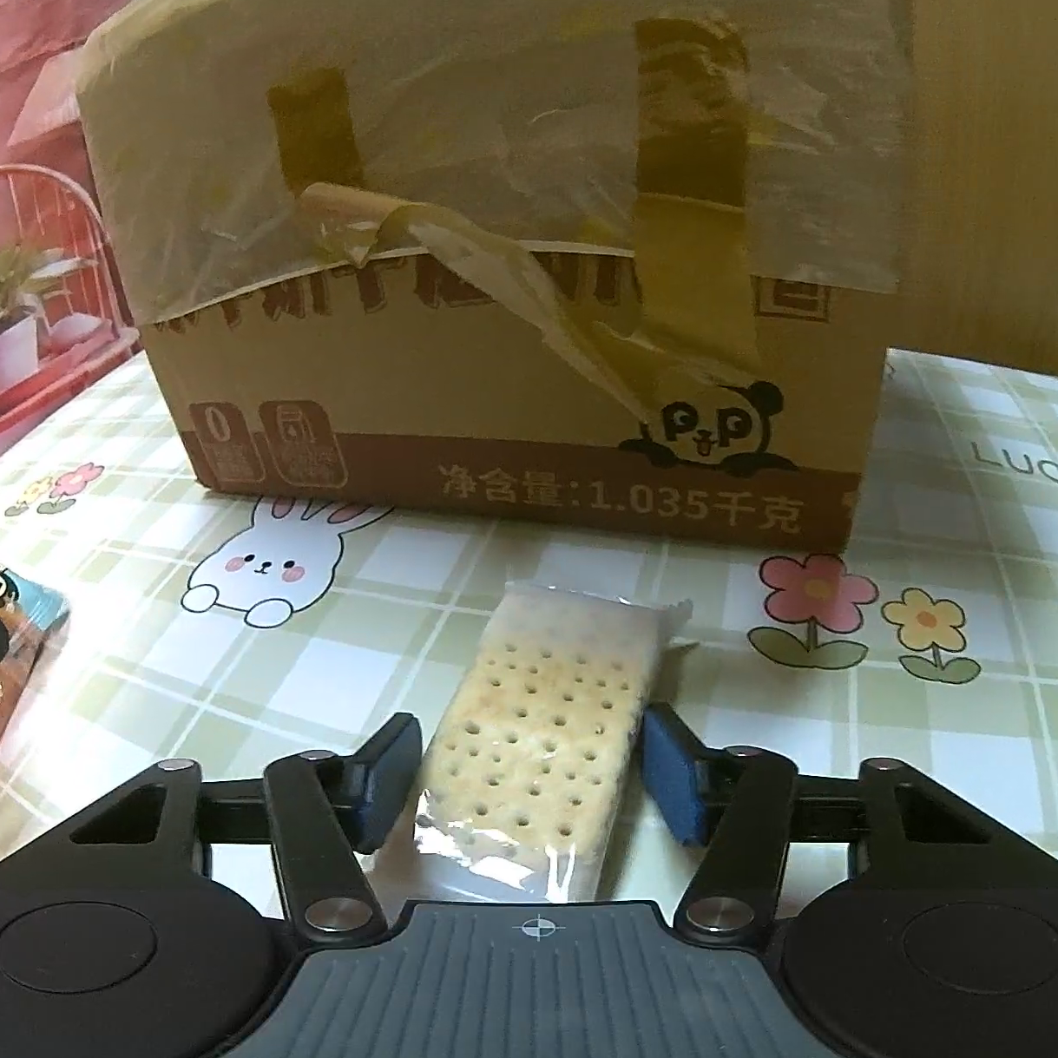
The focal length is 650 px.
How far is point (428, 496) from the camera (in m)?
0.254
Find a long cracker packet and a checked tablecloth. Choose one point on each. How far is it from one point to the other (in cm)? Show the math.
Long cracker packet: pixel (544, 731), depth ≈ 13.2 cm
Checked tablecloth: pixel (1039, 661), depth ≈ 16.7 cm
Gap in the image plane ≈ 16.7 cm
Depth gap = 16.7 - 13.2 = 3.5 cm
Total distance = sqrt(gap in the image plane^2 + depth gap^2) = sqrt(16.7^2 + 3.5^2) = 17.1 cm
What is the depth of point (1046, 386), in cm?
31.5
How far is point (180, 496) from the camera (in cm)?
30.2
